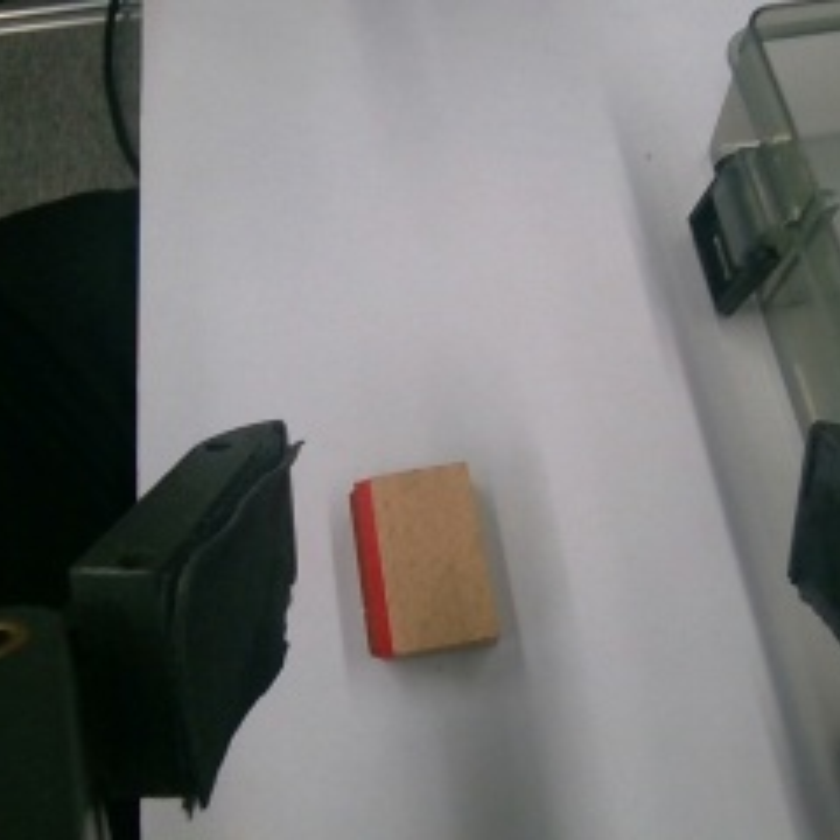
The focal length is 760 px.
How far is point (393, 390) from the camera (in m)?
0.18
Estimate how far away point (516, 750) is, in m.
0.15
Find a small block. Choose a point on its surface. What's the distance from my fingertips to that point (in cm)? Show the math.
Where the fingertips would meet: pixel (541, 464), depth ~ 11.2 cm
Small block: pixel (428, 561), depth ~ 14.7 cm
Forward = object depth - fingertip depth = 14.7 - 11.2 = 3.5 cm
Right of the fingertips ~ -1.9 cm
Down from the fingertips ~ 2.1 cm
Total distance = sqrt(forward**2 + right**2 + down**2) = sqrt(3.5**2 + (-1.9)**2 + 2.1**2) = 4.5 cm
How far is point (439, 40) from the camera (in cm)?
21.2
